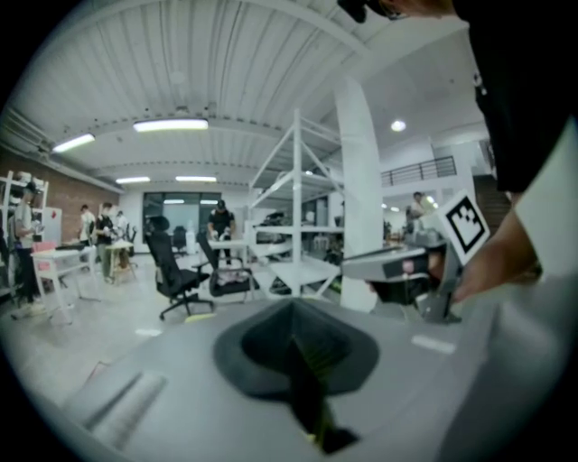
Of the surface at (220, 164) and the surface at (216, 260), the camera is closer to the surface at (216, 260).
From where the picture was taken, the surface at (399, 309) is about 97.7 cm away.
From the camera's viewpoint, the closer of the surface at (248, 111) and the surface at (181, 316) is the surface at (181, 316).
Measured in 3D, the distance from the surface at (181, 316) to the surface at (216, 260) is 86.1 cm.
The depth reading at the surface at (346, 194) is 108.7 cm.
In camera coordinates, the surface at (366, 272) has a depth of 15.3 cm.
